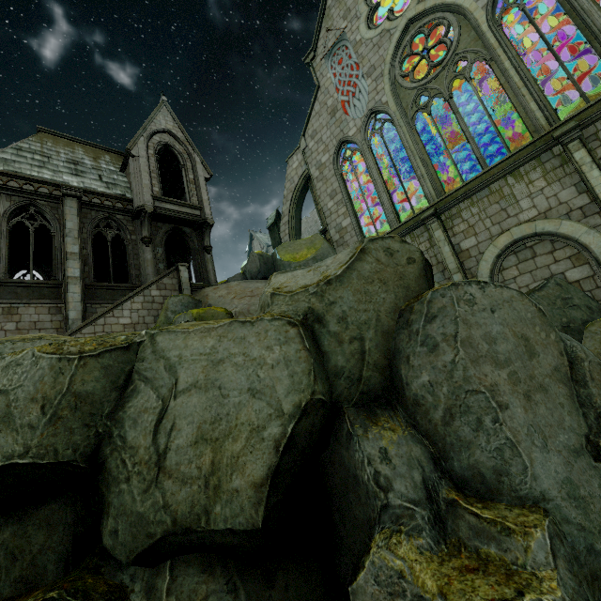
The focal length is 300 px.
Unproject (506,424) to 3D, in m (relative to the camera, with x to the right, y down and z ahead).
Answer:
(1.68, 1.02, 2.45)

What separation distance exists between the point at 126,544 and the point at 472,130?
41686mm

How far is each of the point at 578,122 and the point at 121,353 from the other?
45.4 ft

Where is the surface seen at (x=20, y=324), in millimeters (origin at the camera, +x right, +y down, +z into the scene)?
(-11697, 999, 12539)

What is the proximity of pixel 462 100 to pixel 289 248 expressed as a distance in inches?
991

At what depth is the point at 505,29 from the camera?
21250mm

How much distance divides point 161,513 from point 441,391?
266 cm

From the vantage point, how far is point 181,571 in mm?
2592

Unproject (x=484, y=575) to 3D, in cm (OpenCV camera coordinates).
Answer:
(119, 179, 195)

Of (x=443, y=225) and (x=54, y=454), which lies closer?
(x=54, y=454)

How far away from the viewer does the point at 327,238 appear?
1891 cm

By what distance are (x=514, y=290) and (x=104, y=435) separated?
13.7 feet

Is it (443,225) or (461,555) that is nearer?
(461,555)

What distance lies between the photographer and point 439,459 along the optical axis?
2686 millimetres

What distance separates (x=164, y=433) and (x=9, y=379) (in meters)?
1.38

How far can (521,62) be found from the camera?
1150 centimetres

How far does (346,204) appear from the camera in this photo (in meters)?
17.4

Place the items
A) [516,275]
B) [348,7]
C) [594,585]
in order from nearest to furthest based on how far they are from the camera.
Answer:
[594,585]
[516,275]
[348,7]

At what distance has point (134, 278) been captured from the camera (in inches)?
650

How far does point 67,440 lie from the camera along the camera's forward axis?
2.56 m

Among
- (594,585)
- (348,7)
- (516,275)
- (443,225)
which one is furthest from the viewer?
(348,7)

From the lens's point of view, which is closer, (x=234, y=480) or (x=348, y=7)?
(x=234, y=480)

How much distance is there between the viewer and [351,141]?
1747 cm
